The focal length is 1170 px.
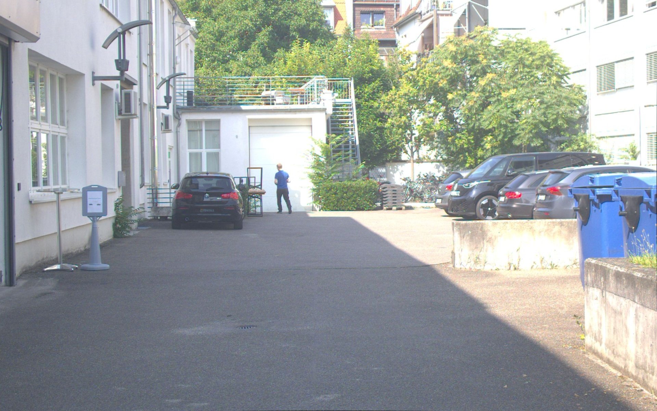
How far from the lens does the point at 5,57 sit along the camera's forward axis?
15156 millimetres

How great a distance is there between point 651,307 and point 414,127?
143 feet

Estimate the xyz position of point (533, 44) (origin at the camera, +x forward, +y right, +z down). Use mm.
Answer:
(52010, 9194, -6891)

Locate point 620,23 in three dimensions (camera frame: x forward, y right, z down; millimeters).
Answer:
(49303, 12388, -7438)

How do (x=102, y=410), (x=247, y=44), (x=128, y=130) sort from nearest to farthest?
(x=102, y=410) < (x=128, y=130) < (x=247, y=44)

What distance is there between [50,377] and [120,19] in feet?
53.7

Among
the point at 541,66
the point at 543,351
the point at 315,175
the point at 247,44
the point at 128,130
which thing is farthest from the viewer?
the point at 247,44

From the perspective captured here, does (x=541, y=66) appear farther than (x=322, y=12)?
No

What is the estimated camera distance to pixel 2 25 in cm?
1313

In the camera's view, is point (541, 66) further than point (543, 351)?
Yes

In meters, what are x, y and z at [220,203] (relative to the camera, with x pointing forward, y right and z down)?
(28.62, -2.59, 0.04)

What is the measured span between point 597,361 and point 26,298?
8372 millimetres

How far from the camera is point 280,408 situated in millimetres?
7547

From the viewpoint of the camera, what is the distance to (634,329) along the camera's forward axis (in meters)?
7.98

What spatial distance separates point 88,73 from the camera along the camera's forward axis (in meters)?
20.2

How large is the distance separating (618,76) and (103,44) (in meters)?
32.9

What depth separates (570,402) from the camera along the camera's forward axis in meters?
7.44

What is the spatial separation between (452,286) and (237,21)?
63057 mm

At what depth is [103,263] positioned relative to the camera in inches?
742

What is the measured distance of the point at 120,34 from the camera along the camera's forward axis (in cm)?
2433

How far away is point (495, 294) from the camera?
1366 cm

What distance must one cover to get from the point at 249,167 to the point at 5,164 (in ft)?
97.0
